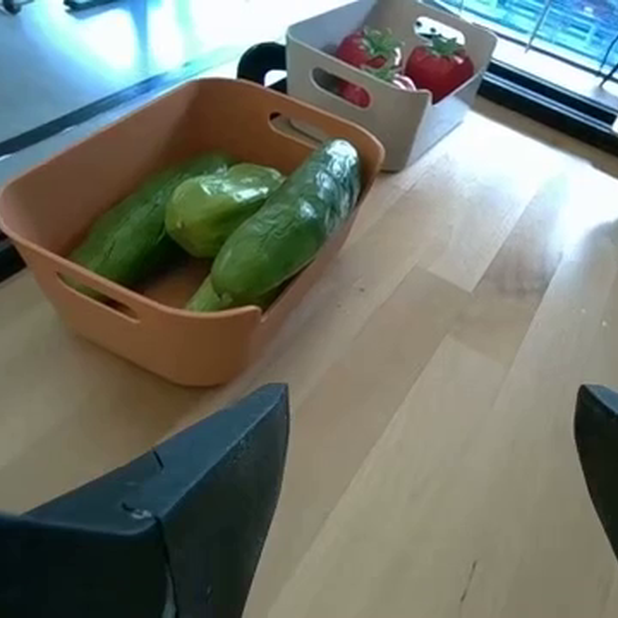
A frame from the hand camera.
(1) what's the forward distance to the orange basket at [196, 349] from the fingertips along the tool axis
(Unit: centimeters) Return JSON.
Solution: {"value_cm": 15.5}
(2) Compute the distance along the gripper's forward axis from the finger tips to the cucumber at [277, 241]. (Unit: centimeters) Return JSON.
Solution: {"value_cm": 17.8}
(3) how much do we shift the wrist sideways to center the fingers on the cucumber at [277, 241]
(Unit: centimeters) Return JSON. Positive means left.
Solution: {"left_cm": 6.4}
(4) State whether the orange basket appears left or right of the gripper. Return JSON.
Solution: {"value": "left"}
